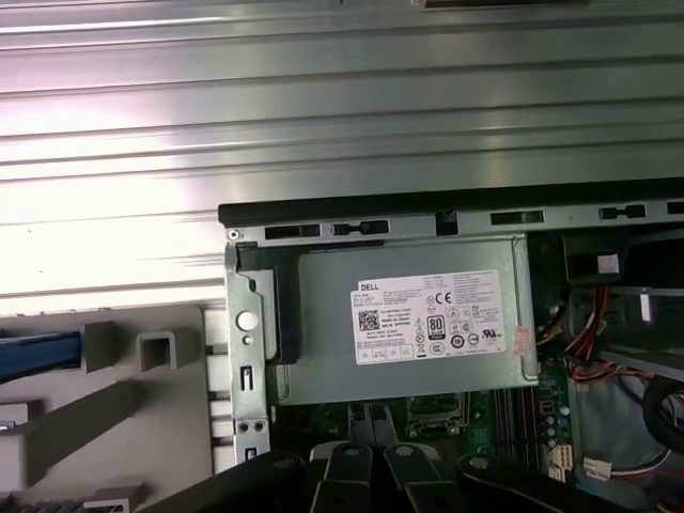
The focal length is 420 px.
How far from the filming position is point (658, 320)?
0.364 metres

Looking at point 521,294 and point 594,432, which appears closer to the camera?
point 521,294

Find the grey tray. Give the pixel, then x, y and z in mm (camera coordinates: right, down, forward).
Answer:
(149,428), at (-165, 142, 358)

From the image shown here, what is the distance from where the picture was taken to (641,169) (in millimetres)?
388

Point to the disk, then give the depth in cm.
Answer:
(39,355), 28.0 cm

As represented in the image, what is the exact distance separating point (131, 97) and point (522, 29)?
367mm

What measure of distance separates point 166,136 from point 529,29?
35.1cm

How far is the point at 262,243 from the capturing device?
0.677 feet

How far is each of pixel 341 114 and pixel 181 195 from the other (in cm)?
16.2

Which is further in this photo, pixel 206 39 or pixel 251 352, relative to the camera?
pixel 206 39

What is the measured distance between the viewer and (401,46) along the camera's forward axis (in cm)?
38.9

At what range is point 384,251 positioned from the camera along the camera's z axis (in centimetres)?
21.7

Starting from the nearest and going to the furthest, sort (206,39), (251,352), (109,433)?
(251,352)
(109,433)
(206,39)

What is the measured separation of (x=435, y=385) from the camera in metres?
0.215

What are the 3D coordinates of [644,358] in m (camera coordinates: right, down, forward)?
(0.213, 0.068, 0.293)

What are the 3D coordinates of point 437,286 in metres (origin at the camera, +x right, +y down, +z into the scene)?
(0.049, 0.013, 0.217)

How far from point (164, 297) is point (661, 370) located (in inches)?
14.90

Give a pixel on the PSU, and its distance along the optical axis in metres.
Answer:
(322, 322), 0.215 metres

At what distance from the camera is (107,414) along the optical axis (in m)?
0.318

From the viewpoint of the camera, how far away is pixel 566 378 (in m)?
0.357
